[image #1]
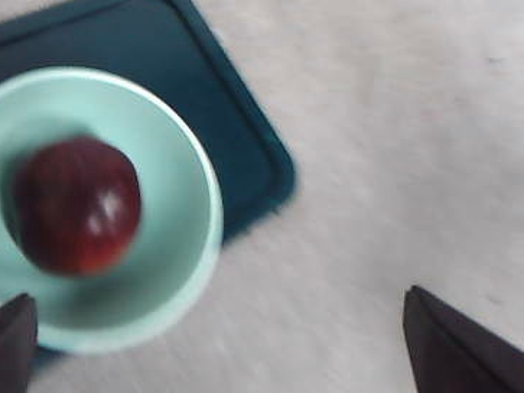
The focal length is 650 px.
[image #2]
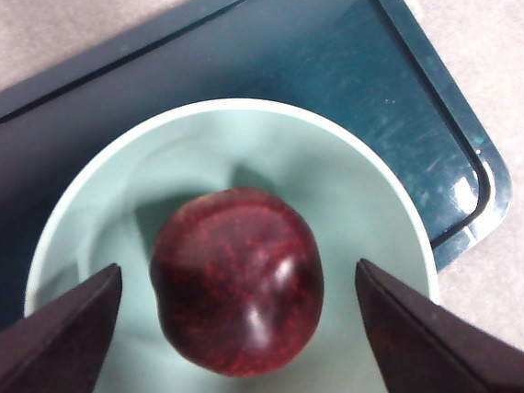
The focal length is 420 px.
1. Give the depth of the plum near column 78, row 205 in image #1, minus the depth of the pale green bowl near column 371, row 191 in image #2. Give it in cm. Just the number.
13.1
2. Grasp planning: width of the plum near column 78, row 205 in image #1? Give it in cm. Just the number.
5.5
